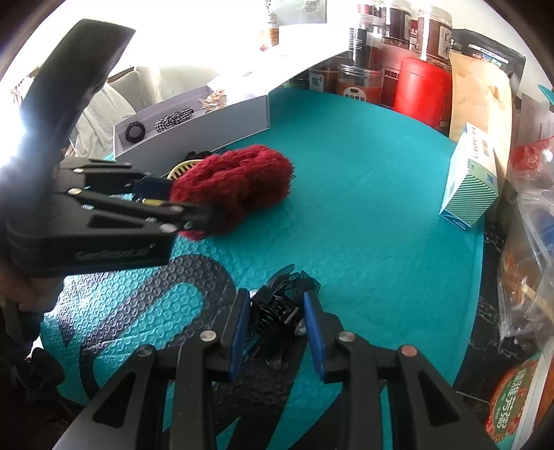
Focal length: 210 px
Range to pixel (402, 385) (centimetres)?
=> The depth is 5.1 cm.
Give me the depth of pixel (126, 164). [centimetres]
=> Depth: 13.1 cm.
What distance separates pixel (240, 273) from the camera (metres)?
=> That's 0.155 m.
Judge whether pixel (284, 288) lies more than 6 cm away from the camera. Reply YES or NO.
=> YES
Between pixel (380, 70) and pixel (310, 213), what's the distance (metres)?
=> ~0.326 m
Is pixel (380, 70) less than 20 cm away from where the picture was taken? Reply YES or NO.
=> NO
